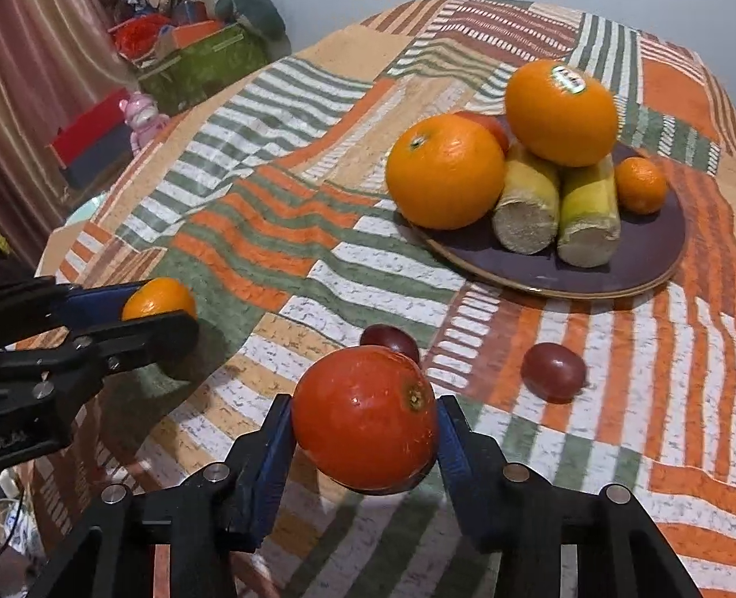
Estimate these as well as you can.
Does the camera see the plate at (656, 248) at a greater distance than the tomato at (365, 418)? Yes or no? Yes.
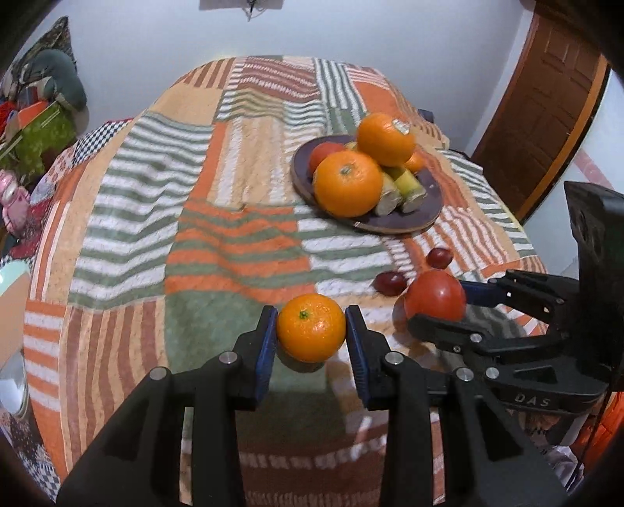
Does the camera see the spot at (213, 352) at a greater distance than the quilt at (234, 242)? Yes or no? No.
